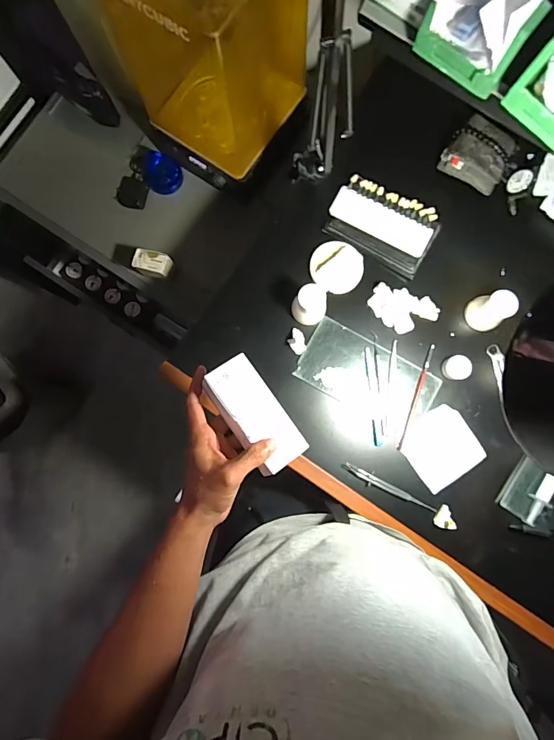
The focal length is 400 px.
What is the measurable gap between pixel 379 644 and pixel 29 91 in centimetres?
113.2

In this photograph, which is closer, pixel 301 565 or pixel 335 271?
pixel 301 565

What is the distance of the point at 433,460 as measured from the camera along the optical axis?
575 millimetres

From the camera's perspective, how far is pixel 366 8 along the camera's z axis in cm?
47.1

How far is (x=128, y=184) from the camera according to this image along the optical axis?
826mm

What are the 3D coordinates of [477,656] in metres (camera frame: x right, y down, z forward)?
(0.182, 0.261, 0.366)

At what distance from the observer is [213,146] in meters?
0.75

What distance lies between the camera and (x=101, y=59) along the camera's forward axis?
0.75 m

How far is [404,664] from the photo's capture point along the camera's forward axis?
29.5cm

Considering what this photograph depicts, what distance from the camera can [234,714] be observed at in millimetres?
233

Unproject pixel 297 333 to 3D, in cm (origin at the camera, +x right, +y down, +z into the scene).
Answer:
(3.0, -5.5, 60.2)

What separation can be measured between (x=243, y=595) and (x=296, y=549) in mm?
77

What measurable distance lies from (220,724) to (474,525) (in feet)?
1.54

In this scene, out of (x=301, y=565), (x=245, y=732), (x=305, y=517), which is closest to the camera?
(x=245, y=732)

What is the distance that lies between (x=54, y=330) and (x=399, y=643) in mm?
1436

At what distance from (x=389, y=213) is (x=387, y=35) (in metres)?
0.21

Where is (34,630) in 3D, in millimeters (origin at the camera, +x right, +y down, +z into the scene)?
(-772, 826, 1279)

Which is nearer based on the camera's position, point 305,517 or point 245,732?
point 245,732

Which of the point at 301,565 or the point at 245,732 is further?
the point at 301,565

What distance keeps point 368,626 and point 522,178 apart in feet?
2.10

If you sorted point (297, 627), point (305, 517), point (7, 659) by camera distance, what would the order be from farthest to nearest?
point (7, 659), point (305, 517), point (297, 627)

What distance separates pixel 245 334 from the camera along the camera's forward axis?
61.0 centimetres

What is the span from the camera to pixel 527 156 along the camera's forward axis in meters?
0.64
